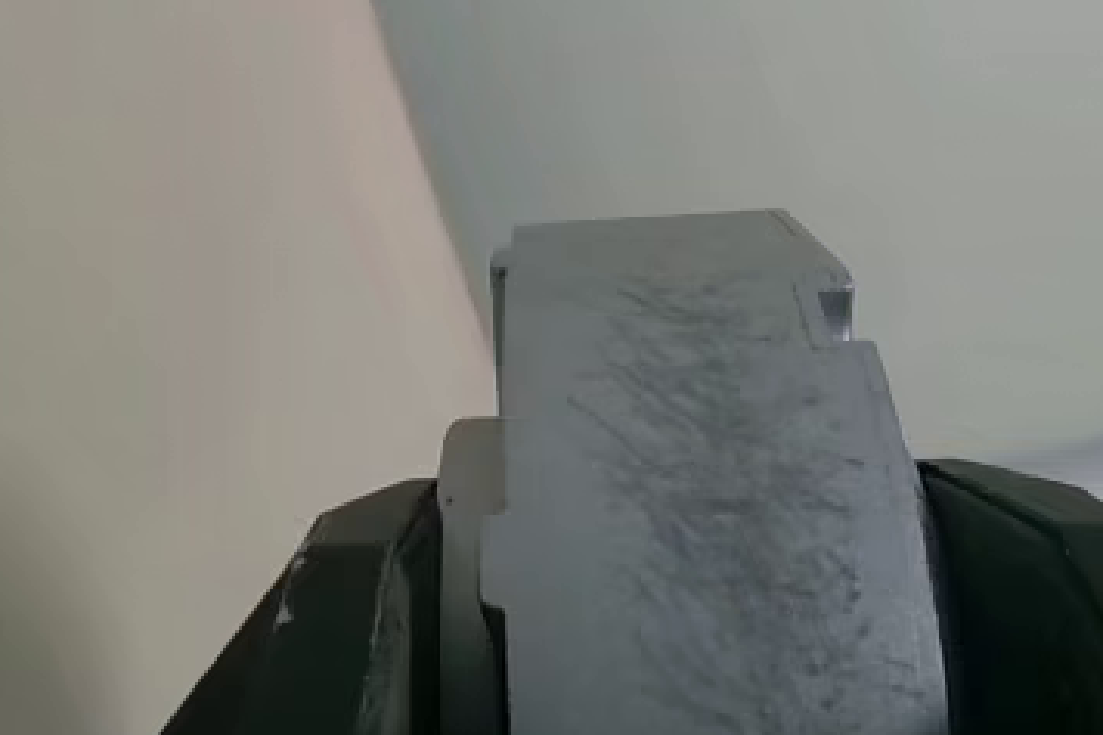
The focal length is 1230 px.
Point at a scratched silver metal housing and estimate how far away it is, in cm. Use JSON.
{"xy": [704, 559], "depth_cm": 8.1}
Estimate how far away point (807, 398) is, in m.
0.090
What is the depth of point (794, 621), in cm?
7.9
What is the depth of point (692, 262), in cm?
10.2
